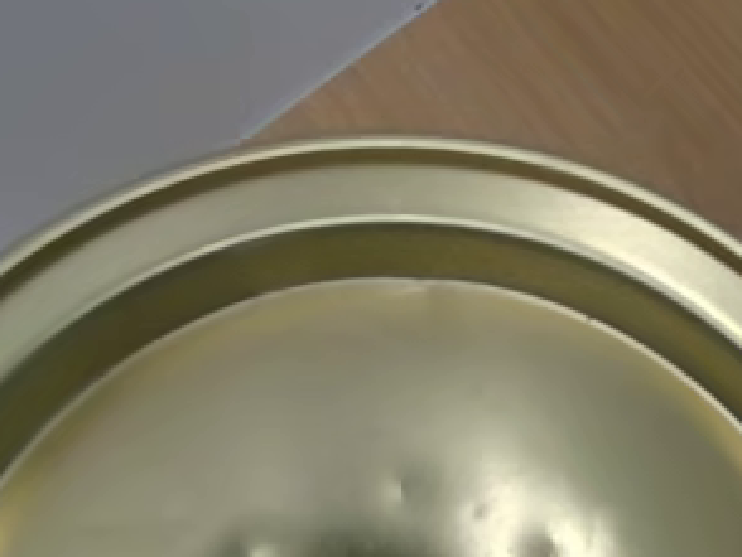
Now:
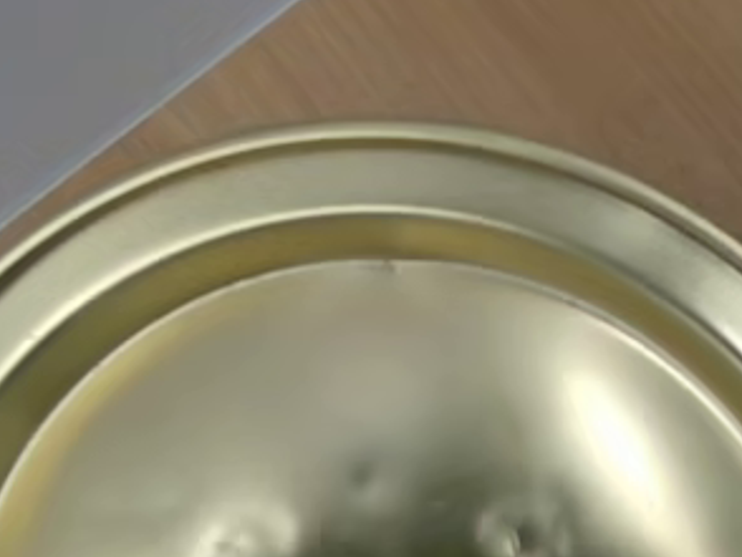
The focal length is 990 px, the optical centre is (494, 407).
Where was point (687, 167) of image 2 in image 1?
out of view
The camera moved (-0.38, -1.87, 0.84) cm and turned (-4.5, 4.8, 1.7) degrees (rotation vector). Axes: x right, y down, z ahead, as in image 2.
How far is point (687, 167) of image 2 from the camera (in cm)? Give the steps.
In image 1: out of view, so can't triangulate
Depth ~ 23.1 cm
